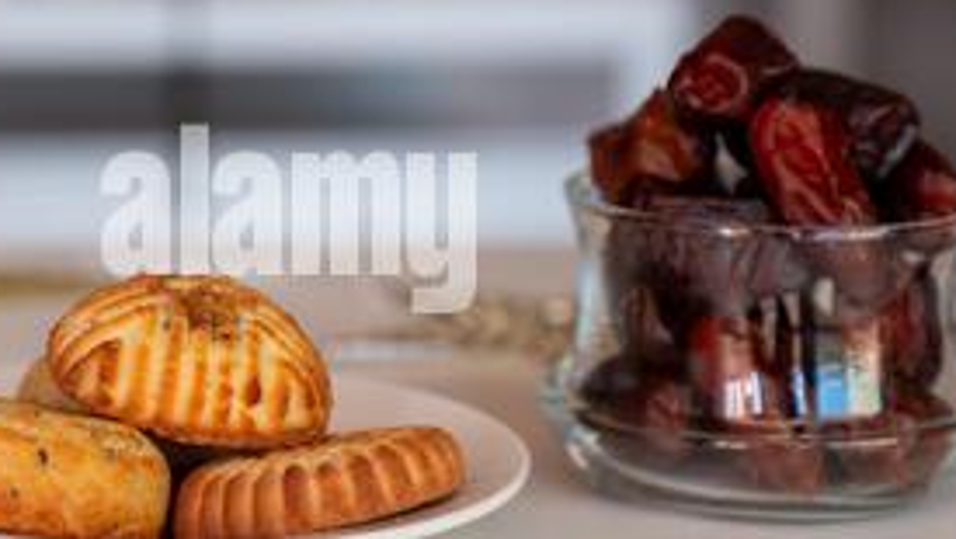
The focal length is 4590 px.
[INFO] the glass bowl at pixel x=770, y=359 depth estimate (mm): 1009
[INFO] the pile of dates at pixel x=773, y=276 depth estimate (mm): 1005
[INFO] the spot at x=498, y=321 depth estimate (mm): 1235
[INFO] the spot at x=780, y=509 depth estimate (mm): 1028
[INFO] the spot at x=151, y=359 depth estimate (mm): 960
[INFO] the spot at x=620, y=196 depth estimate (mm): 1032
